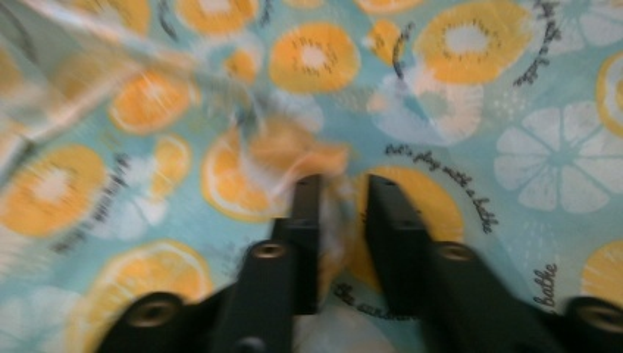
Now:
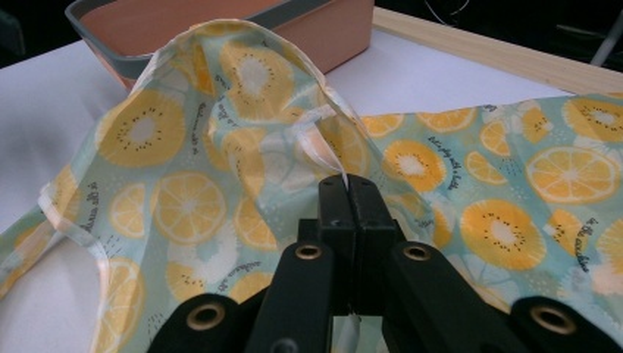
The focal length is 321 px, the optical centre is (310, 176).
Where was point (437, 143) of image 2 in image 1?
out of view
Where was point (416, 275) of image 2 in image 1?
on the gripper
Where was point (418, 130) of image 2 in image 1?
out of view
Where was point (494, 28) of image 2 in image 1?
out of view
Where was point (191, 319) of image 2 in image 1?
on the gripper
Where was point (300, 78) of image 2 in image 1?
out of view
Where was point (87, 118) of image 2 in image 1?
out of view
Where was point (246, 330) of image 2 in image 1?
on the gripper
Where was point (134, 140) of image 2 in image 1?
out of view
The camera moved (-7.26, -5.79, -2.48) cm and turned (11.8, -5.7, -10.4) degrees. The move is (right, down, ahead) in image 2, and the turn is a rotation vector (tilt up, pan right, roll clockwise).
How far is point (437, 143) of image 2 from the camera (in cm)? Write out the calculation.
Match in image 1: out of view, so can't triangulate
Depth by eye ≈ 23.9 cm
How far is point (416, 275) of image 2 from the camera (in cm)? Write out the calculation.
Match in image 1: it moves with the camera, so can't triangulate
Depth by eye ≈ 6.3 cm
